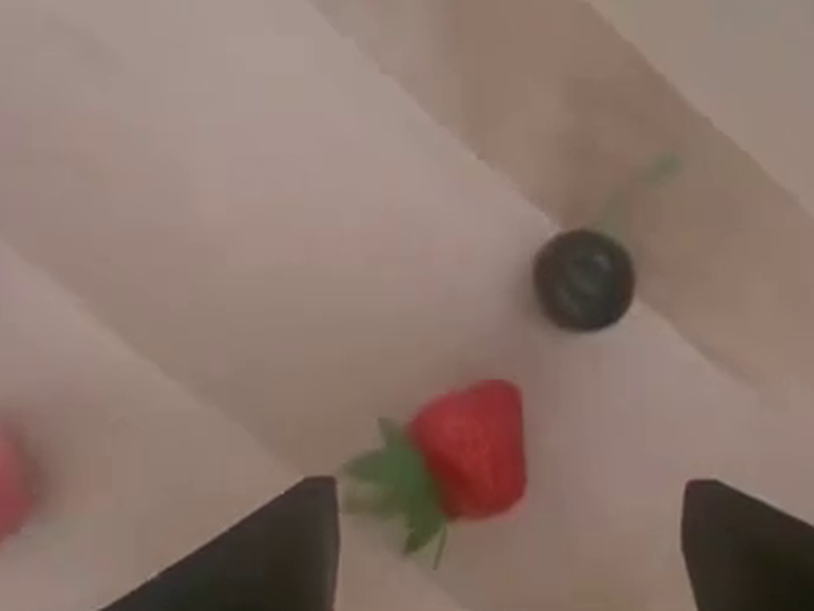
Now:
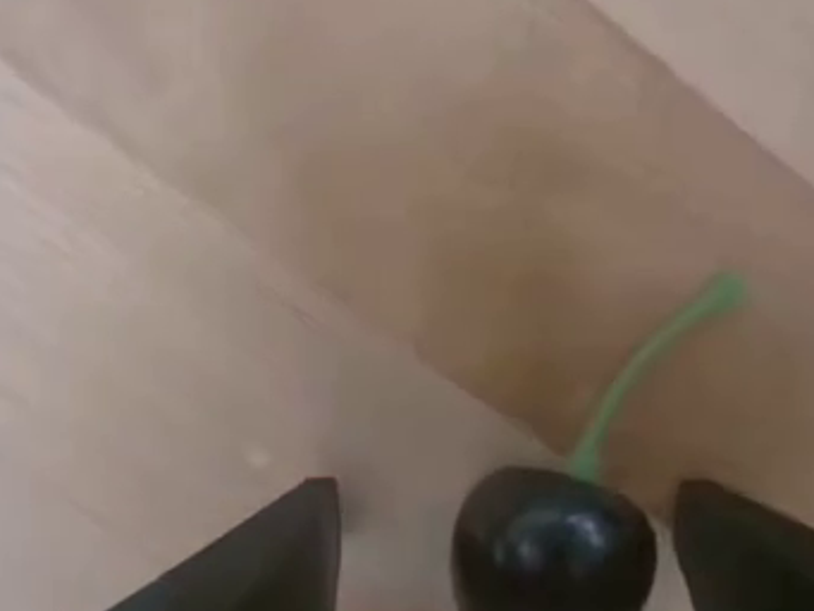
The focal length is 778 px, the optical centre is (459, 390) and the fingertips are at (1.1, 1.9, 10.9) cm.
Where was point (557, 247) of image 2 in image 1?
[590, 137]
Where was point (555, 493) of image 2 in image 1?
[587, 245]
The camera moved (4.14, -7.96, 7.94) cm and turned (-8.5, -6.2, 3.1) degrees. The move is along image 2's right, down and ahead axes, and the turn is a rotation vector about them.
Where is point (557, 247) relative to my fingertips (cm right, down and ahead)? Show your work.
In image 1: (590, 137)
Lens distortion: small
Without the rotation = (590, 137) rotated by (8.5, 6.2, -3.1) degrees = (672, -16)
Disparity in y = -16 - 247 = -263 px
Pixels from centre = -16 - 390 = -406 px
Depth = (focal length × move down - pixels from centre × move ahead) / disparity = (778 × (-7.96) - (-406) × 7.94) / (-263) = (-6192.88 - (-3223.64)) / (-263) = -2969.24 / (-263) = 11.3 cm
Right of the camera = (x - centre x) × depth / focal length = (557 - 459) × 11.3 / 778 = 1.4 cm
Down from the camera = (y - centre y) × depth / focal length = (247 - 390) × 11.3 / 778 = -2.1 cm
From the fingertips = (right, down, depth) - fingertips = (1.4, -2.1, 11.3) - (1.1, 1.9, 10.9) = (0.3, -4.0, 0.4) cm
Would the fingertips close on that exact spot? no
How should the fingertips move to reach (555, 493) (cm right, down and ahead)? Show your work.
In image 1: (587, 245)
Lens distortion: small
Without the rotation = (587, 245) rotated by (8.5, 6.2, -3.1) degrees = (671, 106)
Disparity in y = 106 - 493 = -387 px
Pixels from centre = 106 - 390 = -284 px
Depth = (focal length × move down - pixels from centre × move ahead) / disparity = (778 × (-7.96) - (-284) × 7.94) / (-387) = (-6192.88 - (-2254.96)) / (-387) = -3937.92 / (-387) = 10.2 cm
Right of the camera = (x - centre x) × depth / focal length = (555 - 459) × 10.2 / 778 = 1.3 cm
Down from the camera = (y - centre y) × depth / focal length = (493 - 390) × 10.2 / 778 = 1.4 cm
From the fingertips = (right, down, depth) - fingertips = (1.3, 1.4, 10.2) - (1.1, 1.9, 10.9) = (0.2, -0.5, -0.7) cm
Would the fingertips close on that exact spot? yes
